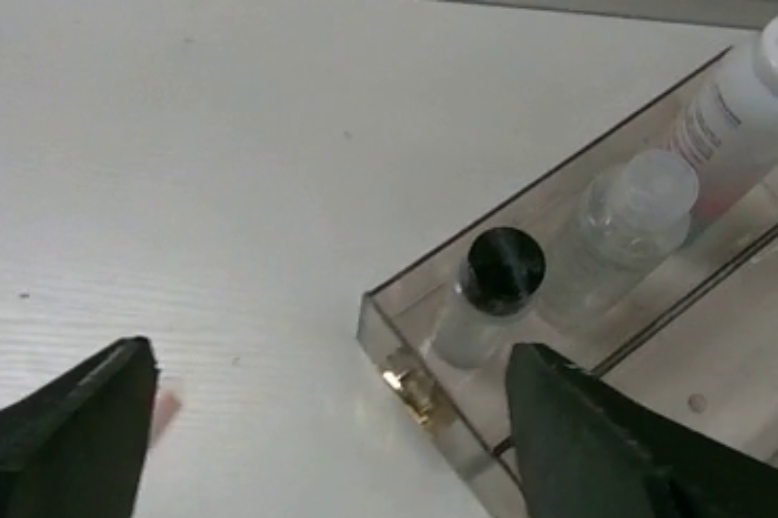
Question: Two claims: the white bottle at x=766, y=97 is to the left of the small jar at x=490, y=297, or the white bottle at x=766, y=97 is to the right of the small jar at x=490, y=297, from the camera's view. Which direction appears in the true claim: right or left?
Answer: Right.

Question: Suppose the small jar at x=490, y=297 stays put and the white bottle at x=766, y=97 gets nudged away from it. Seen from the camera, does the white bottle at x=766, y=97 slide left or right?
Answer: Right.

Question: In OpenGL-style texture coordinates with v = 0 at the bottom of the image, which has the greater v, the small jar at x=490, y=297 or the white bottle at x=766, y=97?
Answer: The white bottle.

